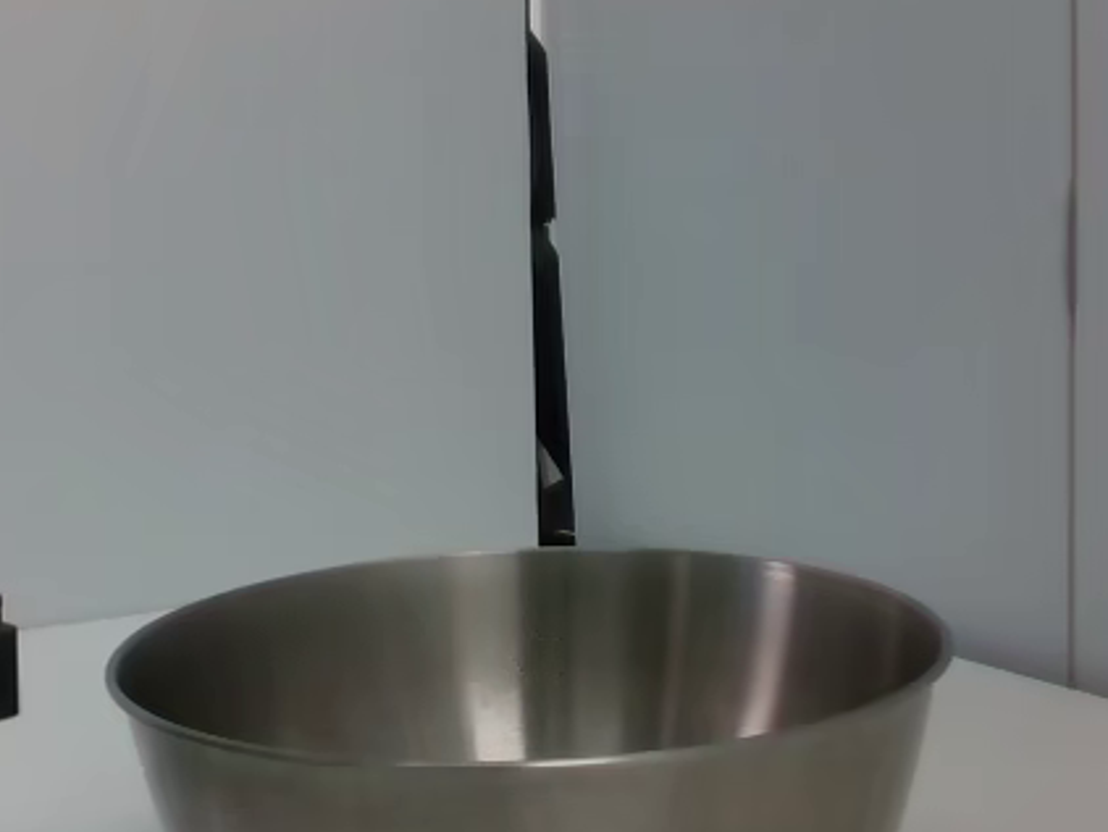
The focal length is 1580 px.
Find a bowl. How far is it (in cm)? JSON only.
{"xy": [523, 801], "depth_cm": 33.3}
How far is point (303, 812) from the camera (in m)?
0.35
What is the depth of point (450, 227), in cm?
94.4
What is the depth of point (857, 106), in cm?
74.5
